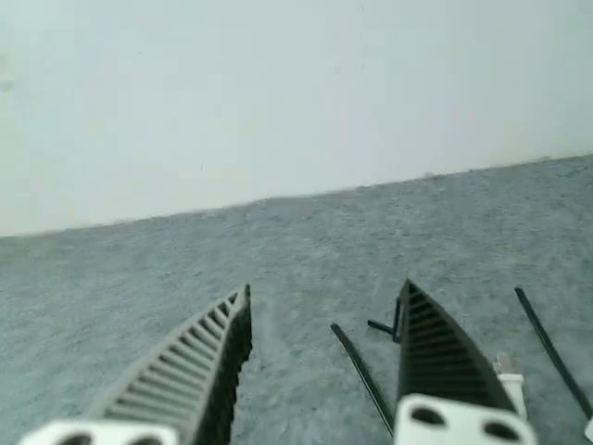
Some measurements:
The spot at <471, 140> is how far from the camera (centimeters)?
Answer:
42.3 cm
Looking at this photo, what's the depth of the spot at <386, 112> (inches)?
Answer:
16.4 in
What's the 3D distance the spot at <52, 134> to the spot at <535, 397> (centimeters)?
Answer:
51.3 cm
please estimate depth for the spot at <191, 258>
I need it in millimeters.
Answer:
441 mm
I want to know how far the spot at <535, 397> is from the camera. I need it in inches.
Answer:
9.5 in
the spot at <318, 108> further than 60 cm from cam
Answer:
no
